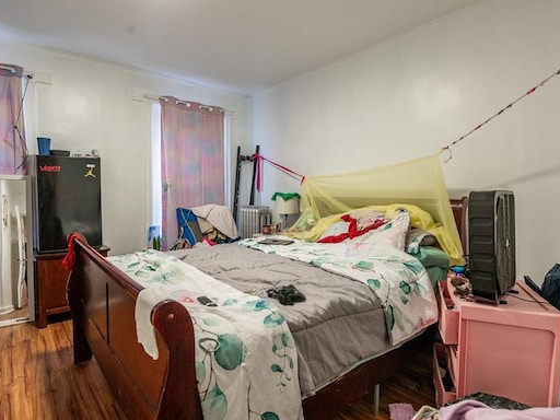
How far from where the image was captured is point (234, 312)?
1343 mm

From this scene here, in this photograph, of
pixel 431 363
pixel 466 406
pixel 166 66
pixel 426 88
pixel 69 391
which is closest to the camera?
pixel 466 406

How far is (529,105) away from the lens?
2371 millimetres

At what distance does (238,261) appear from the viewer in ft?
7.62

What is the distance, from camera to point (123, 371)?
4.77ft

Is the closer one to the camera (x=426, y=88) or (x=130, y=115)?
(x=426, y=88)

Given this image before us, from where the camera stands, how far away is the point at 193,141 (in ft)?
13.9

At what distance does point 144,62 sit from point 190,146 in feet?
3.52

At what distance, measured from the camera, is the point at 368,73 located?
11.0ft

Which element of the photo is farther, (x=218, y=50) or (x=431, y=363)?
(x=218, y=50)

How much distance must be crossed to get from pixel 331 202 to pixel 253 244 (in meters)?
0.93

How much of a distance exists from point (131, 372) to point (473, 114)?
2.90m

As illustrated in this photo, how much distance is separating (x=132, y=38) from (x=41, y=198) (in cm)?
168

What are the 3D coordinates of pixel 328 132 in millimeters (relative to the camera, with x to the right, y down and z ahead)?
(552, -885, 3768)

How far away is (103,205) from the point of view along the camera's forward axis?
3.62 m

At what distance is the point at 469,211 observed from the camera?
1.39 m

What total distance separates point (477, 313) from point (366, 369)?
1.98 ft

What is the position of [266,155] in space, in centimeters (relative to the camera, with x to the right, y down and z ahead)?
(-20, -77, 465)

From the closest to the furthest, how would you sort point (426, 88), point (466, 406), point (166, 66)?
point (466, 406), point (426, 88), point (166, 66)

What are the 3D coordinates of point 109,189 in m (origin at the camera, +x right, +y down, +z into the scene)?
(-1.93, -0.23, 3.67)

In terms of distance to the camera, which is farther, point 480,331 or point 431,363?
point 431,363

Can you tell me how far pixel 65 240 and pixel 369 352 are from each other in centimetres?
286

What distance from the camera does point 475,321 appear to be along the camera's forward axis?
143 cm
